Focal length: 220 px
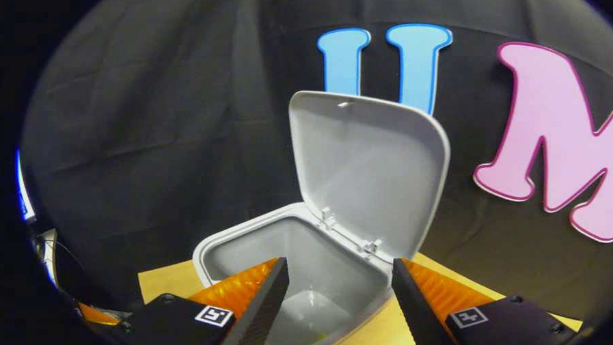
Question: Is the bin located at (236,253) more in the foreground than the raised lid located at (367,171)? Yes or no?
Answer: no

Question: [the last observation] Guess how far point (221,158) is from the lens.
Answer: Approximately 85.2 cm.

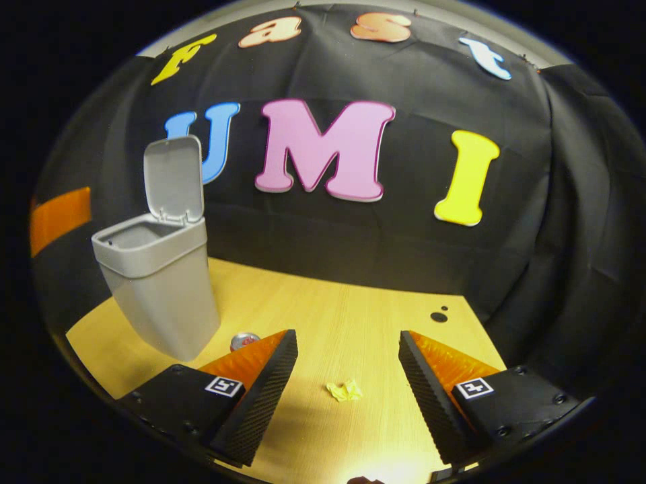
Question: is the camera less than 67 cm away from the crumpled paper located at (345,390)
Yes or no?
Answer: yes

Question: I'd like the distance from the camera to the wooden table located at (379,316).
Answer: Maybe 56.6 cm.

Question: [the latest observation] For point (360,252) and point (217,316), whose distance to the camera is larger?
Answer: point (360,252)

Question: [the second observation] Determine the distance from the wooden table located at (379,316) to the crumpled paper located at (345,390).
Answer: About 29.8 cm, straight-line.

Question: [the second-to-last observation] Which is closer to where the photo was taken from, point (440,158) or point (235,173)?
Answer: The closer one is point (440,158).

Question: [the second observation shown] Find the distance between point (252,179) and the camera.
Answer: I'd say 59.2 cm.

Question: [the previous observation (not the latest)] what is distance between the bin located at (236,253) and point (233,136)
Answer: 64.7 cm or so.

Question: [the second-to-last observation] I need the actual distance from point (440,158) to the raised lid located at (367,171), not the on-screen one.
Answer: Approximately 7.8 cm.

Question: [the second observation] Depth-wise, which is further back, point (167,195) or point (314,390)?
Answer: My answer is point (167,195).

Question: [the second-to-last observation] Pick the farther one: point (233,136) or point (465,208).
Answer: Point (233,136) lies farther out.

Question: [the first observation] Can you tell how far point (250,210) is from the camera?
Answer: Point (250,210) sits about 98.9 cm away.

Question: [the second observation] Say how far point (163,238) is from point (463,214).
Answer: About 73.6 cm apart.

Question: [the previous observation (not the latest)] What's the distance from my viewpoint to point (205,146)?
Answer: Approximately 79.4 cm.

